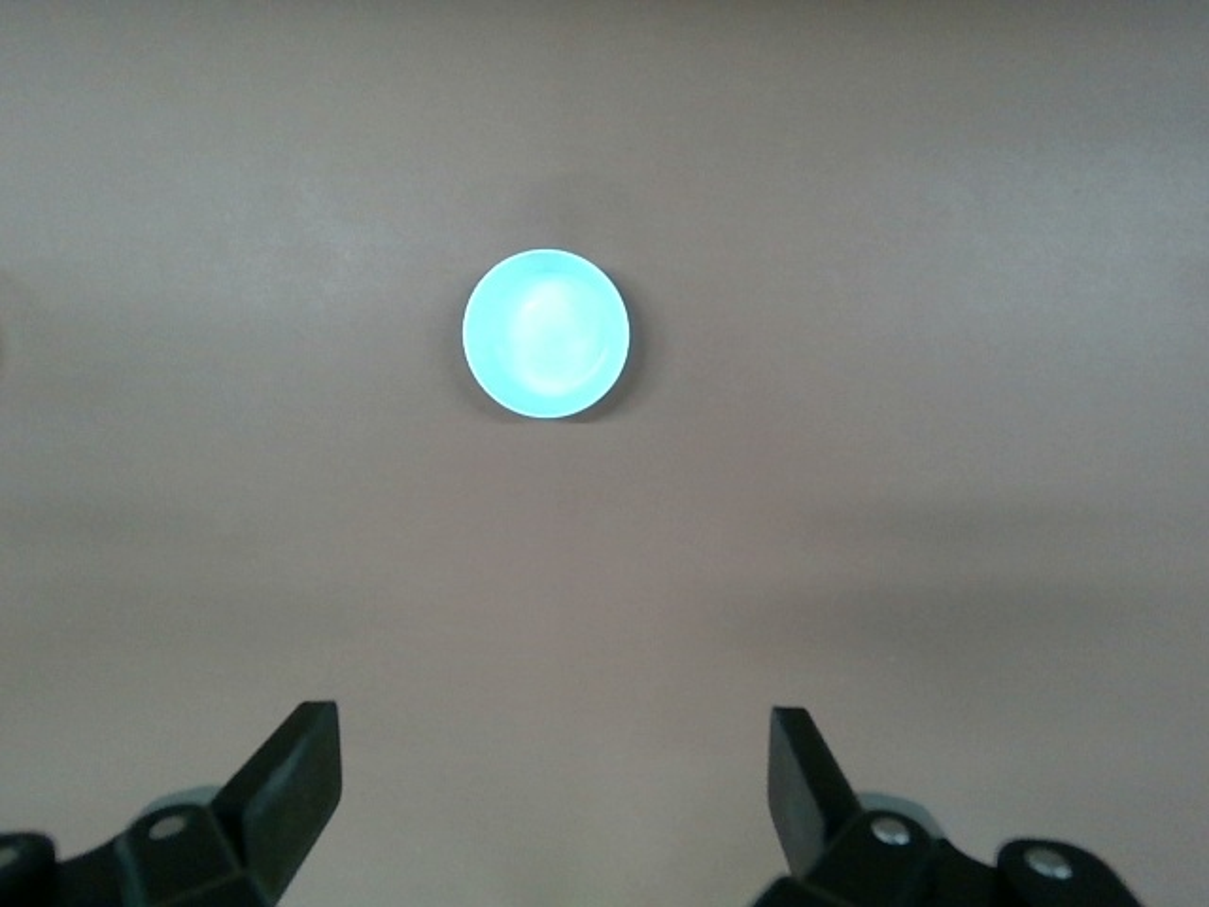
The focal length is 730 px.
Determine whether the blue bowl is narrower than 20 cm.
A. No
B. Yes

B. Yes

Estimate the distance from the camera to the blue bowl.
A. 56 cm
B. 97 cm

A. 56 cm

